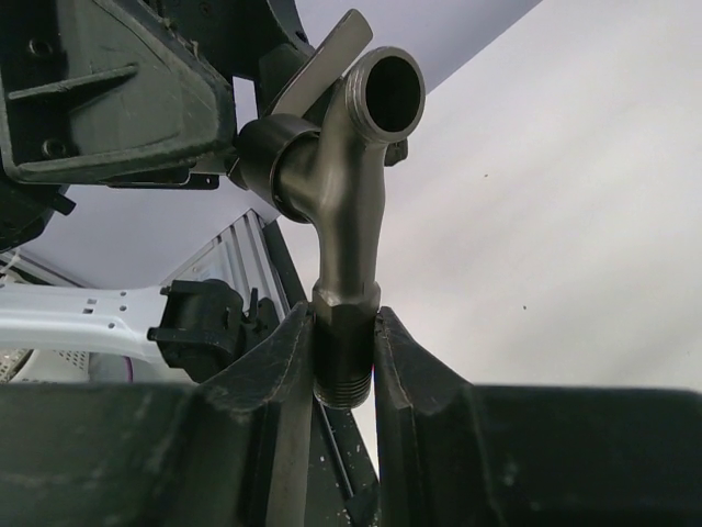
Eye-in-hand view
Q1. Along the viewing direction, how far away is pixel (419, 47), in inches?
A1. 25.4 inches

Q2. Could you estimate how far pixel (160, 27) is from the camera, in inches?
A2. 4.2 inches

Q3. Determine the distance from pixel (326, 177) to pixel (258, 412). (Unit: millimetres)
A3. 65 millimetres

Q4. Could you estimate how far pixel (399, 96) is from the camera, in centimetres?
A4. 9.9 centimetres

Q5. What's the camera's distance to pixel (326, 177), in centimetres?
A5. 10.7 centimetres

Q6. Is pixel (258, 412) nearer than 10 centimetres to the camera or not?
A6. yes

